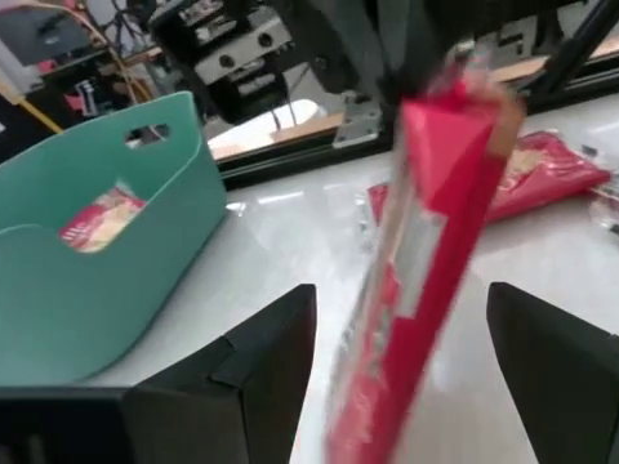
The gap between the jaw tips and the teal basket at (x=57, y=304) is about 24.2 centimeters.
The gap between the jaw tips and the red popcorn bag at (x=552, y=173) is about 22.5 centimeters.
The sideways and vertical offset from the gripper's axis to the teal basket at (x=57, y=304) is 19.7 centimeters to the left and 6.9 centimeters down.
